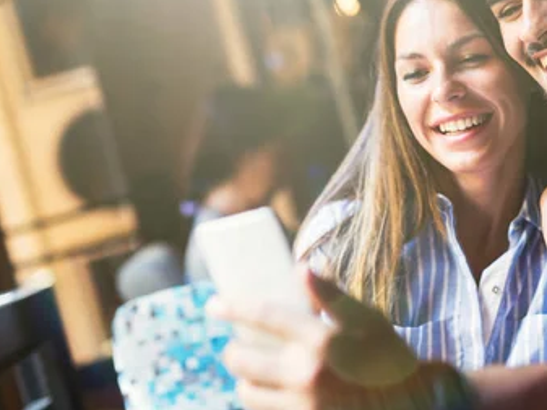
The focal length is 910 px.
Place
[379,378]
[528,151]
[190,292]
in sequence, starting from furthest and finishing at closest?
[190,292], [528,151], [379,378]

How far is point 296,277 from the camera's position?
100cm

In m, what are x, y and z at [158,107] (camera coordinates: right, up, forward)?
(-0.19, 0.16, 1.47)

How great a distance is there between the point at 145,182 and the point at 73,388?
0.41m

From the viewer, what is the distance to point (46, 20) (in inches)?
61.8

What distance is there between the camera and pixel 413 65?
1226 millimetres

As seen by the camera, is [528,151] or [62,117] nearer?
[528,151]

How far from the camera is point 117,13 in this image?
4.87 ft

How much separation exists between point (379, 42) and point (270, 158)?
0.25m

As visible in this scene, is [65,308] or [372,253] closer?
[372,253]

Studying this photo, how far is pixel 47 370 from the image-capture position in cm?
165

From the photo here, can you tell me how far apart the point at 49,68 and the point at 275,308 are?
2.71 feet

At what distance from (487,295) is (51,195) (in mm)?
840

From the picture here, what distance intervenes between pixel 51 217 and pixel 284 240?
2.49 feet

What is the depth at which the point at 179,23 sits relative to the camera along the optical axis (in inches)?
57.0

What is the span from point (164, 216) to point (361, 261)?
0.42 meters

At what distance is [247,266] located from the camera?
3.39ft

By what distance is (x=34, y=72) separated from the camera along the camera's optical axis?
1.63m

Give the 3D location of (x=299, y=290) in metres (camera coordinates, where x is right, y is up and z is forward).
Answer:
(0.03, -0.09, 1.00)

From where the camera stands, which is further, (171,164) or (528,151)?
(171,164)

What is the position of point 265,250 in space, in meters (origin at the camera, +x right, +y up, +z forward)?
(-0.01, -0.05, 1.04)

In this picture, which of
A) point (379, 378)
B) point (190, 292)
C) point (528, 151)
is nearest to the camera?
point (379, 378)

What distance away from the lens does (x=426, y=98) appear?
122 cm
